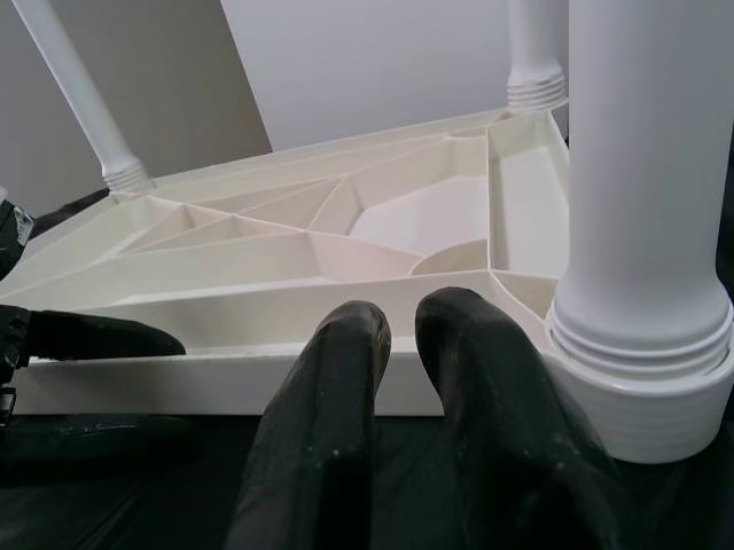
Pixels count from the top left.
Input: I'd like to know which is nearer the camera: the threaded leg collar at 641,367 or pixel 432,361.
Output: Pixel 432,361
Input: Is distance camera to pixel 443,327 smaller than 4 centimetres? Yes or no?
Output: No
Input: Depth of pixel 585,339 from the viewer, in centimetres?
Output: About 13.3 centimetres
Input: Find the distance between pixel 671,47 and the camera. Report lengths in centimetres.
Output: About 9.7 centimetres
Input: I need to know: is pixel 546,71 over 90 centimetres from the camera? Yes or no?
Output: No
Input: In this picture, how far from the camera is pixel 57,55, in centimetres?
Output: About 46.4 centimetres
